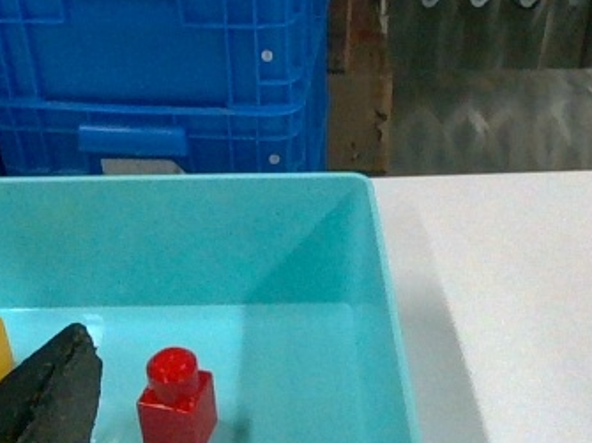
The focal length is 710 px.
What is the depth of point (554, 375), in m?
0.44
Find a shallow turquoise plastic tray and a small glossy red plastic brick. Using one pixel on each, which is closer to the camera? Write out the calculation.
Shallow turquoise plastic tray: pixel (255, 272), depth ~ 47.8 cm
Small glossy red plastic brick: pixel (177, 410), depth ~ 36.1 cm
Compare the depths: 36.1 < 47.8
Answer: small glossy red plastic brick
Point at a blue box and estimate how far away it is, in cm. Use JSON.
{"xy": [87, 18], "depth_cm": 63.5}
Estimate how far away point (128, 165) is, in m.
0.70
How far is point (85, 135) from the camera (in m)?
0.68
